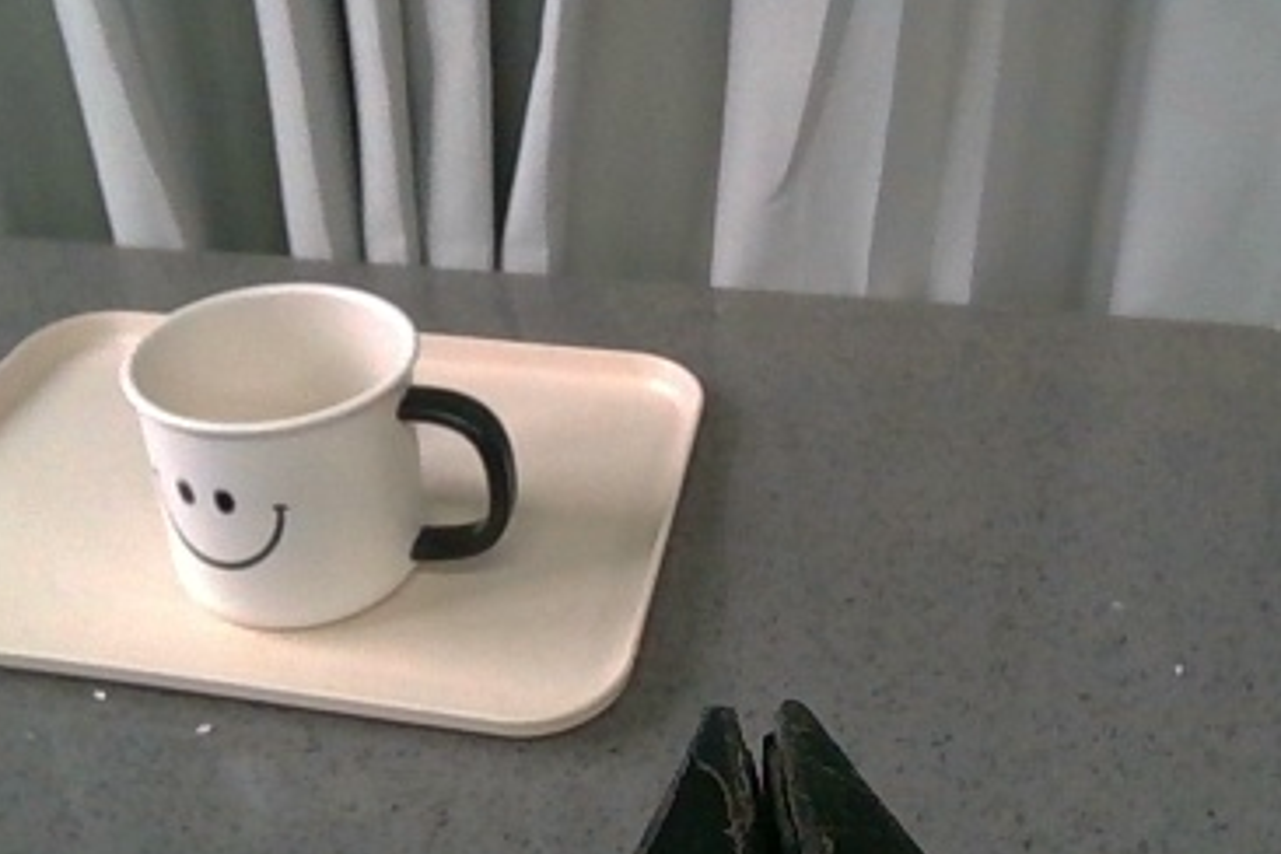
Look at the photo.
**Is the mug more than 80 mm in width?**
yes

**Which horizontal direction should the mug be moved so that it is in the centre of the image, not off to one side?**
right

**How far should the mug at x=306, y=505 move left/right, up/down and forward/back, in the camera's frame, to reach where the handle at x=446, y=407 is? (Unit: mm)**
right by 42, up by 31 and forward by 14

